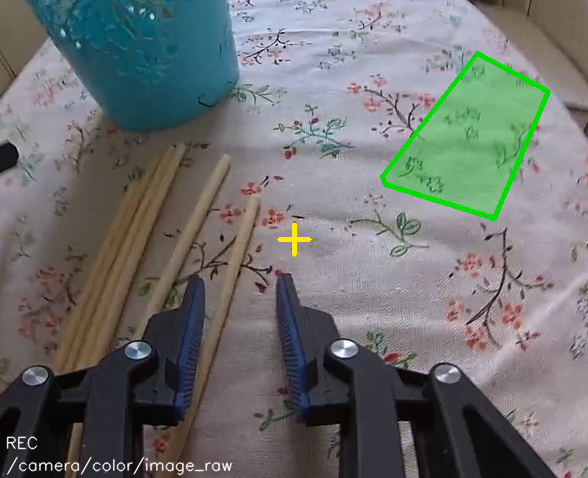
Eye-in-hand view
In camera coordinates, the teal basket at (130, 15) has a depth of 11.8cm.
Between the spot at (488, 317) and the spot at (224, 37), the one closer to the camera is the spot at (488, 317).
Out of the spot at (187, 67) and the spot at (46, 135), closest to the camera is the spot at (187, 67).
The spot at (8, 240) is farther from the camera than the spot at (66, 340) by 3.0cm.
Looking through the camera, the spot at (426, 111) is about 17.8cm away.
